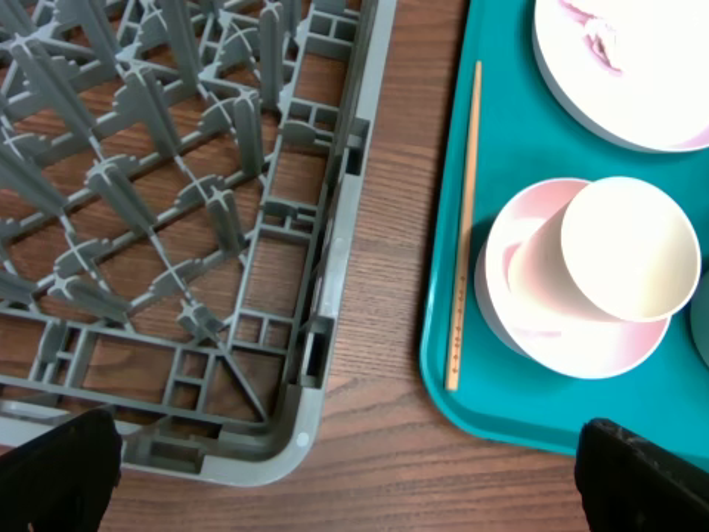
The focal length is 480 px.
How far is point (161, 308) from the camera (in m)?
0.281
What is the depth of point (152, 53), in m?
0.318
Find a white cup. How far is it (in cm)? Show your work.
Pixel: (606, 265)
Endpoints: (602, 179), (606, 321)
Apparent size = √((606 − 602)² + (321 − 179)²) = 142 px
Actual size ≈ 7.2 cm
Distance from the camera = focal length × actual size ÷ apparent size = 480 × 7.2 ÷ 142 = 24.3 cm
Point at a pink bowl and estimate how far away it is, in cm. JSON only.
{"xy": [665, 105], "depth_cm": 37.2}
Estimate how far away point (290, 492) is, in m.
0.275
